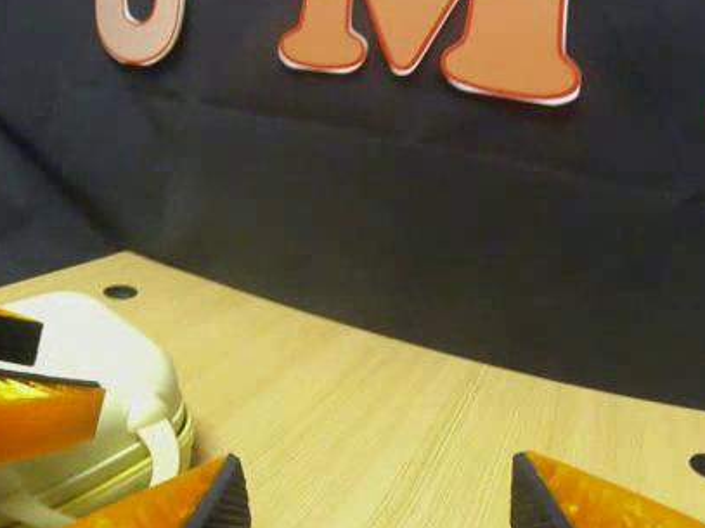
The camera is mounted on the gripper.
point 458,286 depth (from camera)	690 mm
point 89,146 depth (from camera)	926 mm
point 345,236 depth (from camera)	738 mm
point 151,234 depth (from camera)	926 mm
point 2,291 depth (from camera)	758 mm
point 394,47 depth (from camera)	600 mm
